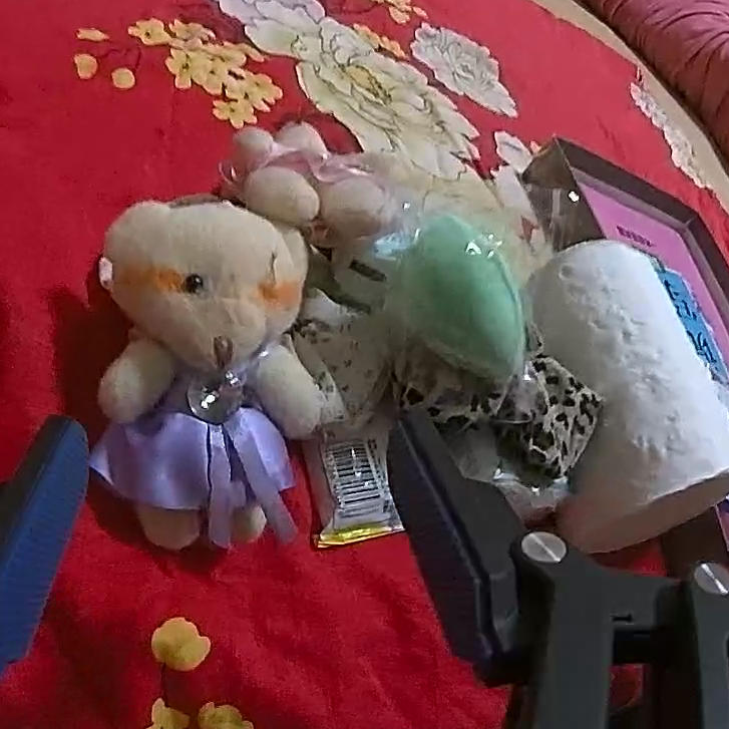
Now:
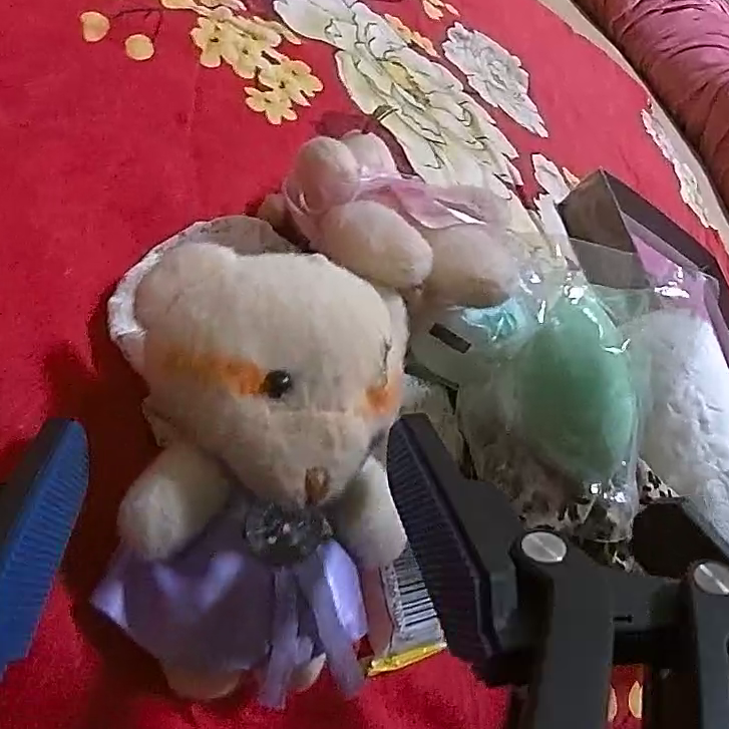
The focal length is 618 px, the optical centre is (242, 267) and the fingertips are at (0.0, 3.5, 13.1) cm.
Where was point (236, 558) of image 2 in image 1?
[181, 417]
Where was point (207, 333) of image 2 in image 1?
[147, 256]
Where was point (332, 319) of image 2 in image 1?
[229, 238]
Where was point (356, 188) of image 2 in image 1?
[267, 158]
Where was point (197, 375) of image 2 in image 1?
[141, 284]
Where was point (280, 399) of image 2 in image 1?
[195, 293]
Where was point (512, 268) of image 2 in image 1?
[386, 201]
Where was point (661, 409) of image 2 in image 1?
[583, 325]
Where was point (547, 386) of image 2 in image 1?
[426, 291]
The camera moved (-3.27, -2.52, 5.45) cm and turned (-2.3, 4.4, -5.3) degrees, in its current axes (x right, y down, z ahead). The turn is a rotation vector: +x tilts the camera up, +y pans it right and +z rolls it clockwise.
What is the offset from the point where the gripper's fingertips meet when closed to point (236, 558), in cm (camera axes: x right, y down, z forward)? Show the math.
Same point in image 1: (181, 417)
Lens distortion: too large to triangulate
Estimated depth ≈ 11.3 cm
Right of the camera ≈ -0.1 cm
Down from the camera ≈ 5.8 cm
Offset = (right, down, depth) - fingertips = (-0.1, 5.8, 11.3) - (0.0, 3.5, 13.1) = (-0.1, 2.3, -1.8) cm
Between the fingers? maybe
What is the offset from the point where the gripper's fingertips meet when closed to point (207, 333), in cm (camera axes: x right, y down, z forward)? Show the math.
Same point in image 1: (147, 256)
Lens distortion: small
Corrected for the turn = (147, 256) rotated by (2.3, -4.4, 5.3) degrees = (100, 220)
Shift in y = 220 - 333 = -113 px
Pixels from centre = 220 - 267 = -47 px
Depth = (focal length · move down - pixels from centre · move ahead) / shift = (618 · (-2.52) - (-47) · 5.45) / (-113) = (-1557.36 - (-256.15)) / (-113) = -1301.21 / (-113) = 11.5 cm
Right of the camera = (x - centre x) · depth / focal length = (207 - 242) · 11.5 / 618 = -0.7 cm
Down from the camera = (y - centre y) · depth / focal length = (333 - 267) · 11.5 / 618 = 1.2 cm
Offset = (right, down, depth) - fingertips = (-0.7, 1.2, 11.5) - (0.0, 3.5, 13.1) = (-0.7, -2.3, -1.6) cm
Between the fingers? no
